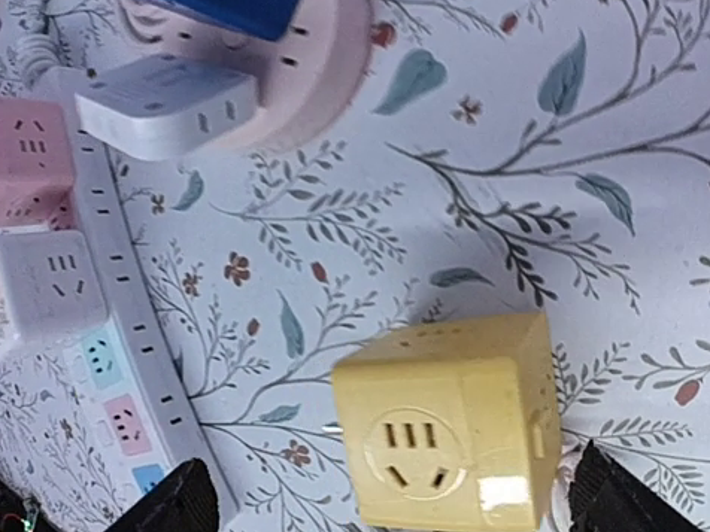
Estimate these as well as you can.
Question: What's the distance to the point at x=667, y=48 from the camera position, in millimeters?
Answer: approximately 143 mm

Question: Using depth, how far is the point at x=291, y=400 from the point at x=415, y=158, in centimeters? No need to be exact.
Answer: approximately 13 cm

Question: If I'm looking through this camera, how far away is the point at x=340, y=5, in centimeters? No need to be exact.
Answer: approximately 17 cm

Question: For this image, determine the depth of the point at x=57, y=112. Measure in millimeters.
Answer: approximately 264 mm

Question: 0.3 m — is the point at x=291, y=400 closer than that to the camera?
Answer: yep

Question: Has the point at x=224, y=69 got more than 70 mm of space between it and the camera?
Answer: yep

